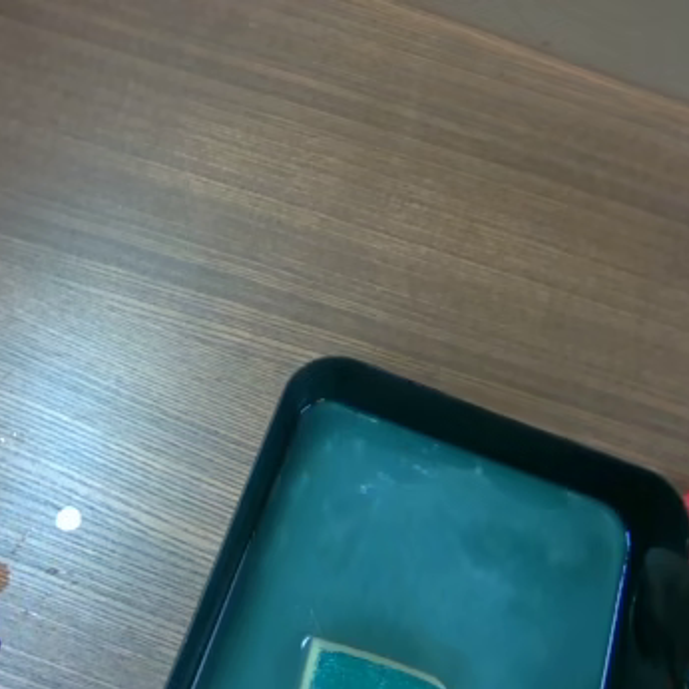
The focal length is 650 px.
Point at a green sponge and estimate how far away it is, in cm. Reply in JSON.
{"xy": [359, 686], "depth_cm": 25.0}
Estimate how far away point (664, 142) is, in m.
0.406
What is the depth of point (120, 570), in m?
0.288
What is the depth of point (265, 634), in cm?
28.1
